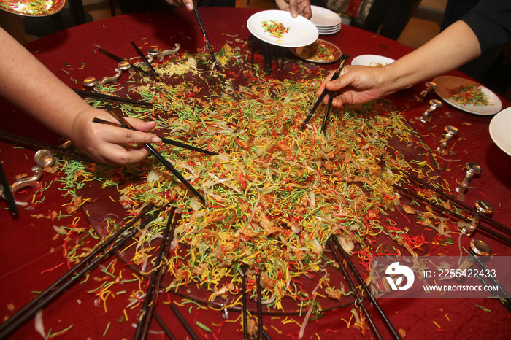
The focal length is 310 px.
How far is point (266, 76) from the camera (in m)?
0.793
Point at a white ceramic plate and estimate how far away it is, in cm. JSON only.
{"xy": [284, 17], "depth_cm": 87.2}
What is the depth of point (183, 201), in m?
0.516
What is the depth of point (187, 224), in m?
0.484
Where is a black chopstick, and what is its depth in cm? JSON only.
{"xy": [163, 139], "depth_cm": 48.8}
